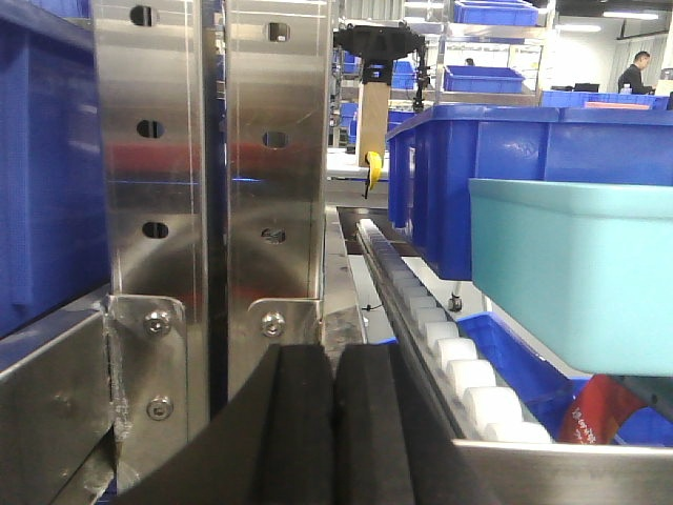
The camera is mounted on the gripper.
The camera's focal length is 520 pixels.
[request] Camera distance of the point at column 467, row 158?
[reply] roughly 51.8 cm
[request] Let me know the depth of the point at column 126, row 73.
[reply] roughly 24.5 cm
[request] Camera-wise, the point at column 553, row 320 or the point at column 202, row 360, which is closer?
[reply] the point at column 202, row 360
